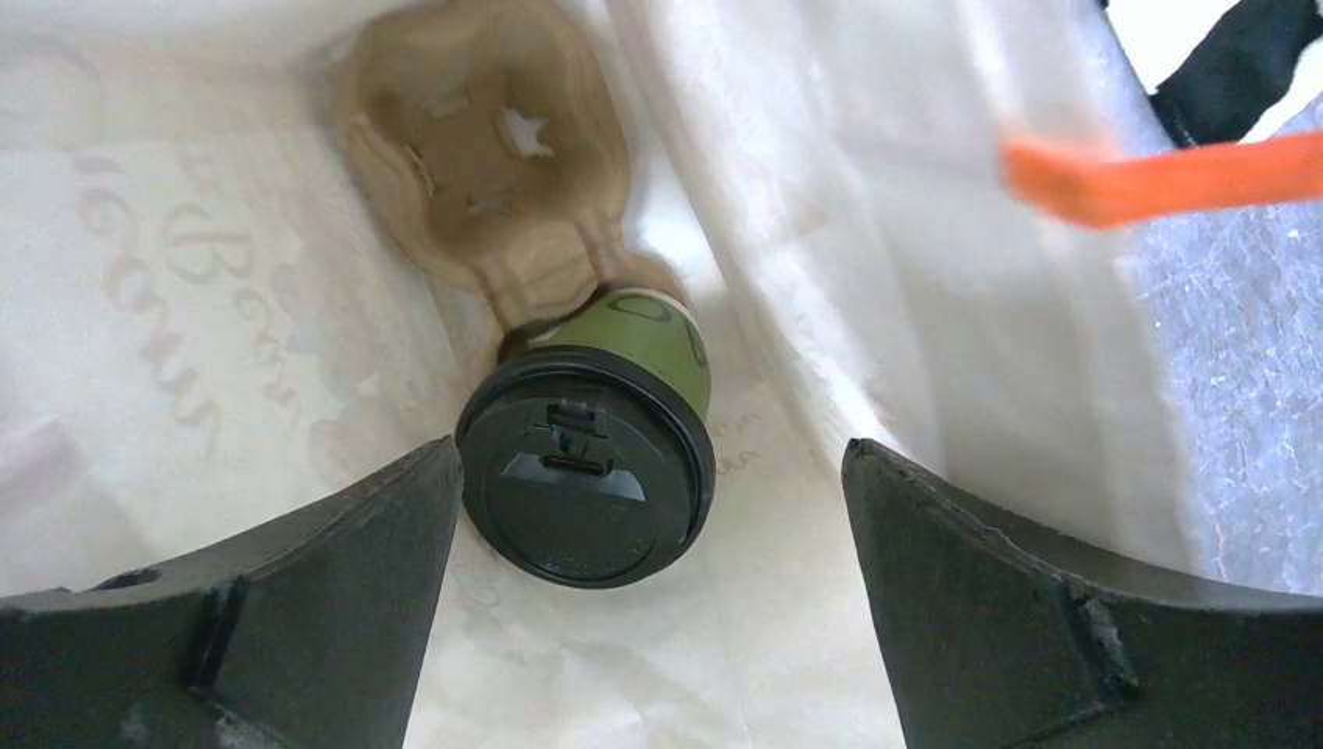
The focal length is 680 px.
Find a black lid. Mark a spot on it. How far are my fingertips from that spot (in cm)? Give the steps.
Where the fingertips would meet: at (650, 453), depth ≈ 15.0 cm
Black lid: at (585, 445), depth ≈ 20.8 cm
Forward = object depth − fingertip depth = 20.8 − 15.0 = 5.8 cm
Right of the fingertips ≈ -2.1 cm
Down from the fingertips ≈ 0.4 cm
Straight-line distance = √(forward² + right² + down²) = √(5.8² + (-2.1)² + 0.4²) = 6.2 cm
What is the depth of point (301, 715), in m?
0.083
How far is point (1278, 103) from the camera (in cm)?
35.4
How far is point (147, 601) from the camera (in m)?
0.059
